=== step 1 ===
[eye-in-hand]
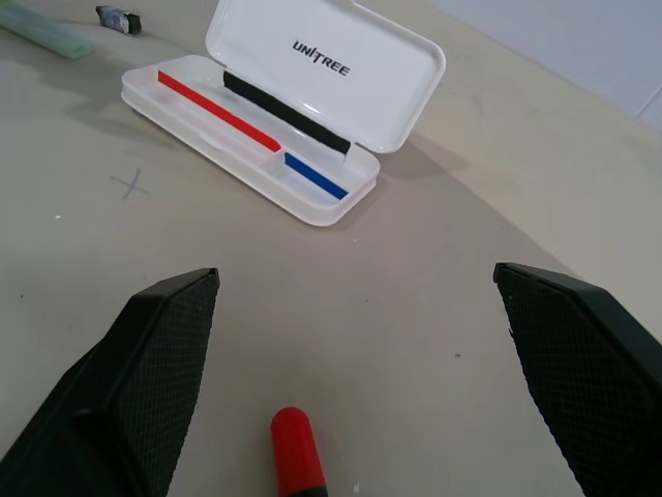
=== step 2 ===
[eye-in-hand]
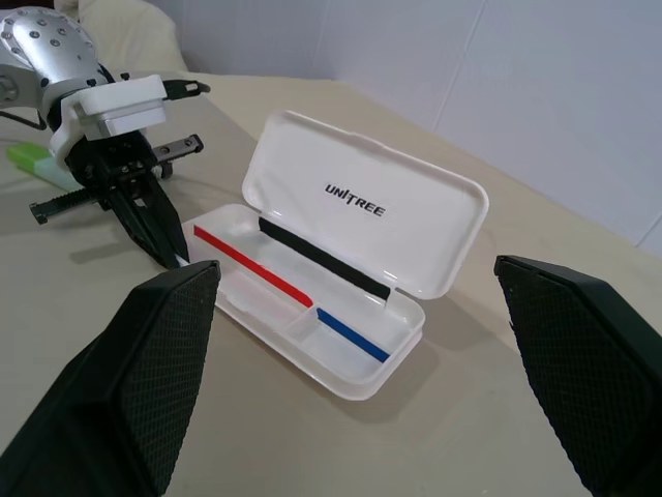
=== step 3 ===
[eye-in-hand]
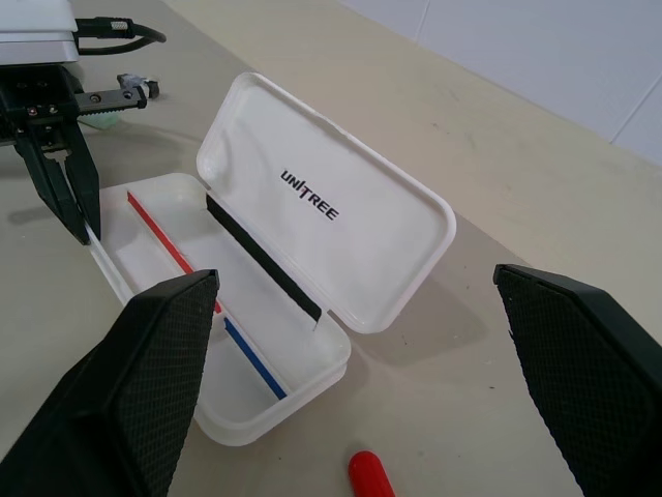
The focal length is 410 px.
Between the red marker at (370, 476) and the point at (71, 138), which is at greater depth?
point at (71, 138)
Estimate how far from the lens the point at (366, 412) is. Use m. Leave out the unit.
0.222
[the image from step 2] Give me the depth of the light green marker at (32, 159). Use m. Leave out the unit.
0.361
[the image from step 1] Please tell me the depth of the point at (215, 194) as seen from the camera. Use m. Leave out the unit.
0.273
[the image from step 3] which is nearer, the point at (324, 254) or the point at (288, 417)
point at (288, 417)
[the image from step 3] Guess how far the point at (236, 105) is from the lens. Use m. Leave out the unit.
0.277
